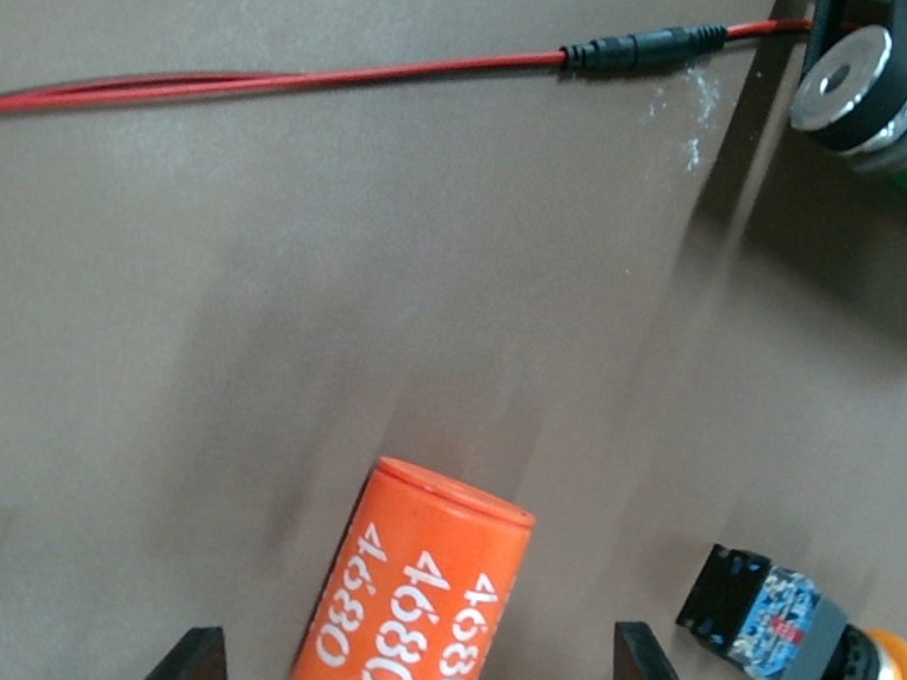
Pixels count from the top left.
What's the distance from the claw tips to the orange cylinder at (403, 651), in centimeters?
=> 0.9 cm.
